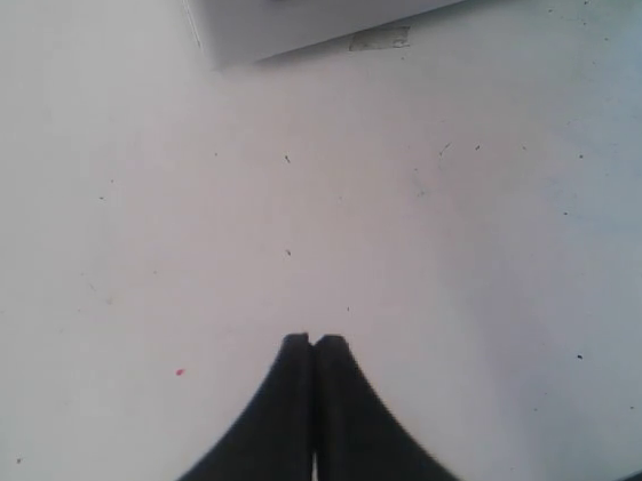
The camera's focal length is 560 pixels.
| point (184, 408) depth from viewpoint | 363 millimetres |
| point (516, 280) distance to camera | 396 millimetres |
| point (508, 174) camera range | 426 millimetres |
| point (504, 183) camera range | 423 millimetres |
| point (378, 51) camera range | 465 millimetres |
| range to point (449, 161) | 429 millimetres |
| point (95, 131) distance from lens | 437 millimetres |
